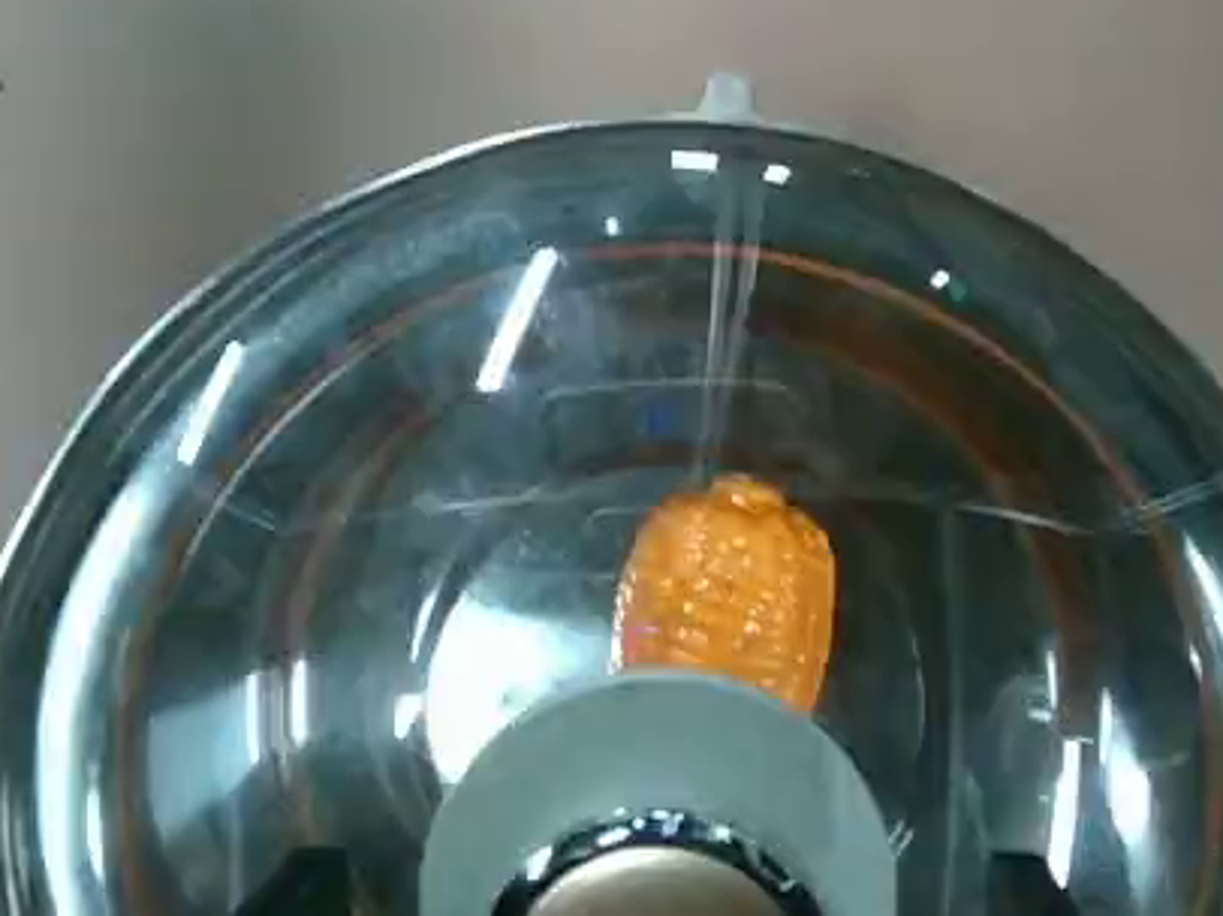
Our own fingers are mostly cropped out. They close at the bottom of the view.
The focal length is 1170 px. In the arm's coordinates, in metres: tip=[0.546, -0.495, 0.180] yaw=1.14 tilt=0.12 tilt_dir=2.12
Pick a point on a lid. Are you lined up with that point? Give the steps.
Lid: at (667, 534)
Going straight down, the gripper lands at: (675, 877)
Error right in the image ≈ -0.001 m
Error up in the image ≈ 0.040 m
Image right, in the arm's axes = (cos(yaw), sin(yaw)) = (cos(1.14), sin(1.14)) = (0.418, 0.909)
Image up, in the arm's axes = (-sin(yaw), cos(yaw)) = (-0.909, 0.418)
Move = error right × image right + error up × image up = -0.001 × (0.418, 0.909) + 0.040 × (-0.909, 0.418) = (-0.037, 0.016) m
Goal = tip + move = (0.546, -0.495) + (-0.037, 0.016) = (0.509, -0.479) m
Length of the move = √((-0.037)² + 0.016²) = 0.040 m
Lined up (within 0.02 m)? 0.040 ≥ 0.02, so no
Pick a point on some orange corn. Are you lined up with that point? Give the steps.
Orange corn: at (727, 570)
Going straight down, the gripper lands at: (675, 877)
Error right in the image ≈ 0.011 m
Error up in the image ≈ 0.033 m
Image right, in the arm's axes = (cos(yaw), sin(yaw)) = (cos(1.14), sin(1.14)) = (0.418, 0.909)
Image up, in the arm's axes = (-sin(yaw), cos(yaw)) = (-0.909, 0.418)
Move = error right × image right + error up × image up = 0.011 × (0.418, 0.909) + 0.033 × (-0.909, 0.418) = (-0.025, 0.024) m
Goal = tip + move = (0.546, -0.495) + (-0.025, 0.024) = (0.521, -0.471) m
Length of the move = √((-0.025)² + 0.024²) = 0.035 m
Lined up (within 0.02 m)? 0.035 ≥ 0.02, so no
